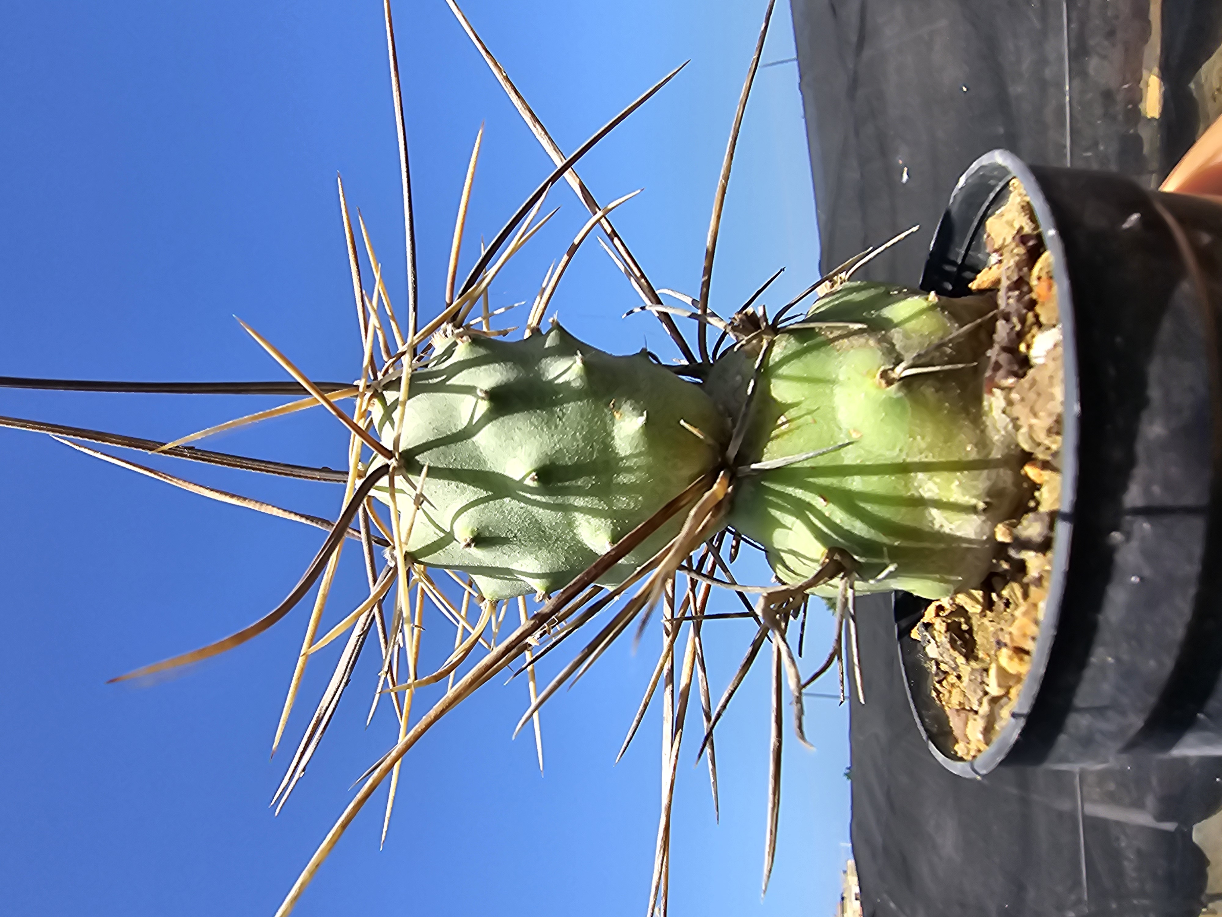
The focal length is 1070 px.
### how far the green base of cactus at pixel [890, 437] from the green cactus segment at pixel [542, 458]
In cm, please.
around 3.8 centimetres

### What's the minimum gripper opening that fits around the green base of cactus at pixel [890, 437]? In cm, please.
around 3.5 centimetres

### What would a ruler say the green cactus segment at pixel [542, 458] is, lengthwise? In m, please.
around 0.038 metres

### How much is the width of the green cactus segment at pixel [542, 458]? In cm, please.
around 2.7 centimetres

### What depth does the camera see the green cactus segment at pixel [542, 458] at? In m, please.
around 0.112 metres

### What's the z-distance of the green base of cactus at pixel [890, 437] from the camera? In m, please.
around 0.117 metres

